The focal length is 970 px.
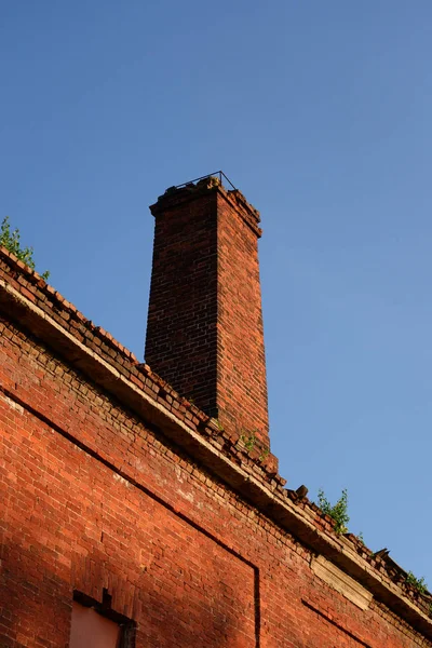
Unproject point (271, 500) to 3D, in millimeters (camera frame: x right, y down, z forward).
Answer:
(599, 1903, 10406)

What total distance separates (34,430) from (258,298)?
22.9 feet

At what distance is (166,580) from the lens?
29.0 ft

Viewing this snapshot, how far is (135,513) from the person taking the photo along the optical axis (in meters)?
8.80

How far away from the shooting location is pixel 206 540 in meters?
9.57

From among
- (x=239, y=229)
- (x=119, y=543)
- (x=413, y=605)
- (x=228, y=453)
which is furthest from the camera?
(x=239, y=229)

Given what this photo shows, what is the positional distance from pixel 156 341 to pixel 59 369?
15.9ft

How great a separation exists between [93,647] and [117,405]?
2.20m

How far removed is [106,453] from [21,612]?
1.84m

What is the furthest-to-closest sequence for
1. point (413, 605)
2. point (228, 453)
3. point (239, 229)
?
1. point (239, 229)
2. point (413, 605)
3. point (228, 453)

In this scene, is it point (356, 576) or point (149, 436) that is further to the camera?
point (356, 576)

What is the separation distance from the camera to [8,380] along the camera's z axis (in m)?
8.00

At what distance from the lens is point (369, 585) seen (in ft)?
38.7

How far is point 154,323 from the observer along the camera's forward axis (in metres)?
13.6

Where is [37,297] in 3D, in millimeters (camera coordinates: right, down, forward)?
(-1550, -229, 8375)

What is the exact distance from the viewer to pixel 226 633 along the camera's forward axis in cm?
933

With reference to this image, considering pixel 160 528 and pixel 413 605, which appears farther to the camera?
pixel 413 605

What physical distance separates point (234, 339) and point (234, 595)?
4423 millimetres

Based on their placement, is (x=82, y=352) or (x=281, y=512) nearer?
(x=82, y=352)

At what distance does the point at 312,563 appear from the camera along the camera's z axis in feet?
36.3

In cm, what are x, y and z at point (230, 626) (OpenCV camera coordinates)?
(14, 295, 941)

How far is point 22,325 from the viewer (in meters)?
8.30

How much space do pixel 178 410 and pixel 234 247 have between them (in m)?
5.52
